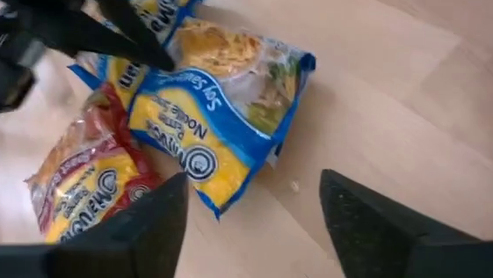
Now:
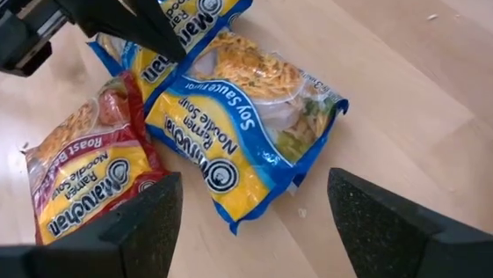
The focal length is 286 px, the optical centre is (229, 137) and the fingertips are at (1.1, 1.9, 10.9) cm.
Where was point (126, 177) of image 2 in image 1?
[115, 186]
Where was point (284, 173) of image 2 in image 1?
[262, 148]
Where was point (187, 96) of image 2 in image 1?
[158, 92]
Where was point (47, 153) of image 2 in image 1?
[44, 177]
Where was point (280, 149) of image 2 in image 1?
[253, 122]
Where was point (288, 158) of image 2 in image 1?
[263, 130]
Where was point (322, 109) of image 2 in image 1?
[288, 70]
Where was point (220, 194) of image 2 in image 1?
[202, 183]
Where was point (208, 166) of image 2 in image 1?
[185, 156]
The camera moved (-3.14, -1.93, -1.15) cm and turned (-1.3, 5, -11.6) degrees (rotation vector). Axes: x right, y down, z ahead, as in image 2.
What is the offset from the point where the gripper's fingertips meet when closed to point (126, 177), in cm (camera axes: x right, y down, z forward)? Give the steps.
Same point in image 1: (115, 186)
Lens distortion: small
With the camera's turn undone = (115, 186) rotated by (1.3, -5, 11.6) degrees = (78, 154)
Disparity in x = 78 − 126 = -48 px
Pixels from centre = 78 − 229 = -151 px
Depth = (focal length × move right − pixels from centre × move ahead) ÷ disparity = (286 × (-3.14) − (-151) × (-1.15)) ÷ (-48) = (-898.04 − 173.65) ÷ (-48) = -1071.69 ÷ (-48) = 22.3 cm
Right of the camera = (x − centre x) × depth ÷ focal length = (126 − 229) × 22.3 ÷ 286 = -8.0 cm
Down from the camera = (y − centre y) × depth ÷ focal length = (177 − 137) × 22.3 ÷ 286 = 3.1 cm
From the fingertips = (right, down, depth) − fingertips = (-8.0, 3.1, 22.3) − (1.1, 1.9, 10.9) = (-9.1, 1.2, 11.4) cm
Would closing now pinch that exact spot? no
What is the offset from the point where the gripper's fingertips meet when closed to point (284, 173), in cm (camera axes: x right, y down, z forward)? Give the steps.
Same point in image 1: (262, 148)
Lens distortion: small
With the camera's turn undone = (262, 148) rotated by (1.3, -5, 11.6) degrees = (235, 145)
Disparity in x = 235 − 284 = -49 px
Pixels from centre = 235 − 229 = 6 px
Depth = (focal length × move right − pixels from centre × move ahead) ÷ disparity = (286 × (-3.14) − 6 × (-1.15)) ÷ (-49) = (-898.04 − (-6.9)) ÷ (-49) = -891.14 ÷ (-49) = 18.2 cm
Right of the camera = (x − centre x) × depth ÷ focal length = (284 − 229) × 18.2 ÷ 286 = 3.5 cm
Down from the camera = (y − centre y) × depth ÷ focal length = (173 − 137) × 18.2 ÷ 286 = 2.3 cm
From the fingertips = (right, down, depth) − fingertips = (3.5, 2.3, 18.2) − (1.1, 1.9, 10.9) = (2.4, 0.4, 7.3) cm
Would closing now pinch that exact spot? no
